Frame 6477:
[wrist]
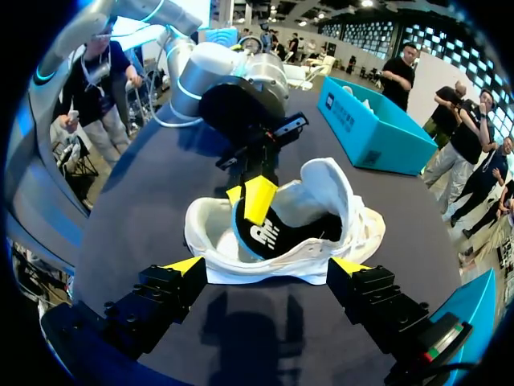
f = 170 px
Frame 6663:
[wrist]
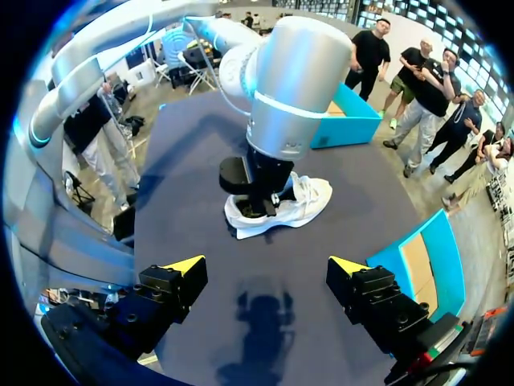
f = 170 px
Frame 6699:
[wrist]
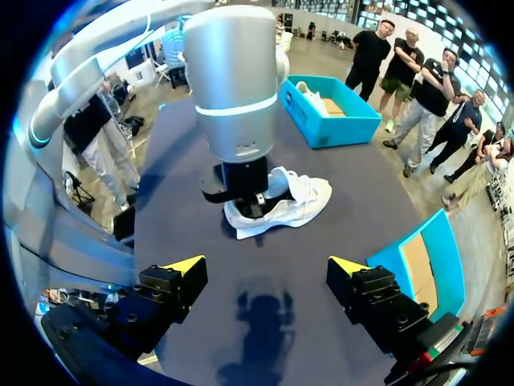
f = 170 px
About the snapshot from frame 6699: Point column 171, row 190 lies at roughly 476 mm from the camera.
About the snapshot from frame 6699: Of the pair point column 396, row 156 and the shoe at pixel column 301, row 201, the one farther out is point column 396, row 156.
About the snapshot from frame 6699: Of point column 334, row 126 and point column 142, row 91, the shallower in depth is point column 334, row 126.
